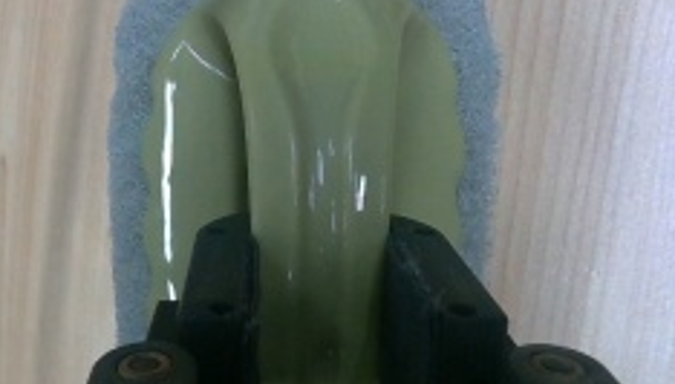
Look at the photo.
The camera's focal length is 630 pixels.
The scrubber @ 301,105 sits 9.7 centimetres from the camera.
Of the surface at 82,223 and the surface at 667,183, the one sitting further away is the surface at 82,223.
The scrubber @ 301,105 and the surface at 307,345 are 3.7 centimetres apart.
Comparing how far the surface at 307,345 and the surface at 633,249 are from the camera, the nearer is the surface at 307,345.
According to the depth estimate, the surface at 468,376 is 7.8 centimetres from the camera.
